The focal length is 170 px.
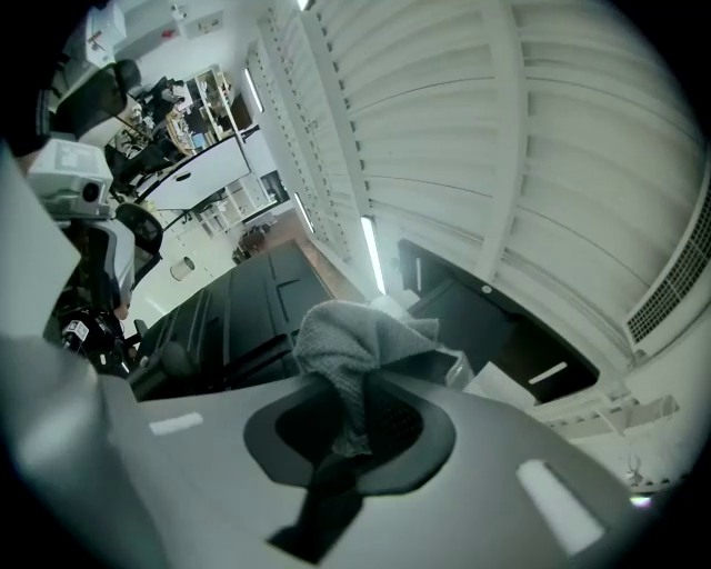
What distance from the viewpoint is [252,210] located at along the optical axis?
377.1 centimetres

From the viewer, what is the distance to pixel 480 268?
108.5 cm

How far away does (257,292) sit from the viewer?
0.385 m

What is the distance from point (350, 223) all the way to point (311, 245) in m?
2.434

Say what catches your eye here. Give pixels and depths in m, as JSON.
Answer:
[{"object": "cloth", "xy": [353, 355], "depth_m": 0.088}]

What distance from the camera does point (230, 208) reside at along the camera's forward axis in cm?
339.8

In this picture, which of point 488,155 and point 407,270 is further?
point 488,155

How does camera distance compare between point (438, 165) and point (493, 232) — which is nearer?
point (493, 232)

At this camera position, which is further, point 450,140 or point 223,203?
point 223,203

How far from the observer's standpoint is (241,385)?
0.190m

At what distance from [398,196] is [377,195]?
1.248 feet

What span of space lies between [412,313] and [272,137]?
17.032 ft

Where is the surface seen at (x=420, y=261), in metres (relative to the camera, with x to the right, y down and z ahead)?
(0.087, -0.031, 0.218)

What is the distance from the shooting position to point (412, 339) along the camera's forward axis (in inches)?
3.90

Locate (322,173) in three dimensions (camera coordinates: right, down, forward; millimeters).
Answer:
(-654, -2128, 2852)

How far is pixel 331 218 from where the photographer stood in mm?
3597

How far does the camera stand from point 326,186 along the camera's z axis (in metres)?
3.080

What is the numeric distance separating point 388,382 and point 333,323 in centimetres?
4.4
